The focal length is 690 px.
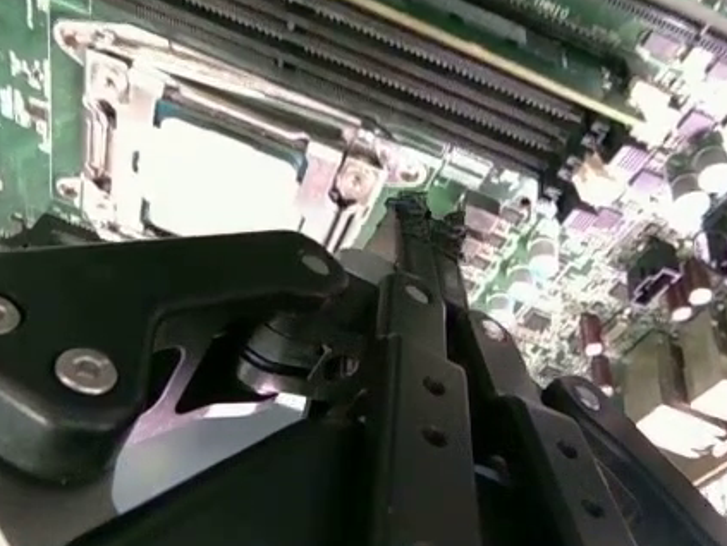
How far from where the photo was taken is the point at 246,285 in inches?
3.90

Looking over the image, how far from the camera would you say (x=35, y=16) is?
17.4 centimetres

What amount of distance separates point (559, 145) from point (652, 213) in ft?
0.116

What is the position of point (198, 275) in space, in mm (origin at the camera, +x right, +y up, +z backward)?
(-23, 0, -96)

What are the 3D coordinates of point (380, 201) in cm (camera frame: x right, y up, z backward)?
(0.5, 1.9, -18.6)

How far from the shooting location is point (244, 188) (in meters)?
0.191

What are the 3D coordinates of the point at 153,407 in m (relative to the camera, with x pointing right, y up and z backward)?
(-0.029, -0.018, -0.092)

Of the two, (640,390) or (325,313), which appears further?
(640,390)

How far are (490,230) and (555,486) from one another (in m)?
0.113

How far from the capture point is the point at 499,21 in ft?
0.458

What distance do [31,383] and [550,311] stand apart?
17.3 centimetres

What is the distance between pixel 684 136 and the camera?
164mm

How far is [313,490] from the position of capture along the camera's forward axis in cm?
7.5

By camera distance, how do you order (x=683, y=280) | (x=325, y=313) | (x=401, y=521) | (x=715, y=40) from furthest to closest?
1. (x=683, y=280)
2. (x=715, y=40)
3. (x=325, y=313)
4. (x=401, y=521)

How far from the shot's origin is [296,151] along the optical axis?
18.3 cm

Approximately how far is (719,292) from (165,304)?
16.6cm

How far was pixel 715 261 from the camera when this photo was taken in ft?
0.560

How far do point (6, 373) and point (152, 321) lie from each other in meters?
0.020

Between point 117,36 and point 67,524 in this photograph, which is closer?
point 67,524

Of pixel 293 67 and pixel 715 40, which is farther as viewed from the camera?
pixel 293 67

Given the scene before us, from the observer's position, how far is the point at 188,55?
172 mm

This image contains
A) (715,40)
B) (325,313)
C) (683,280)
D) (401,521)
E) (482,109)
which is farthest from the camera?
(683,280)
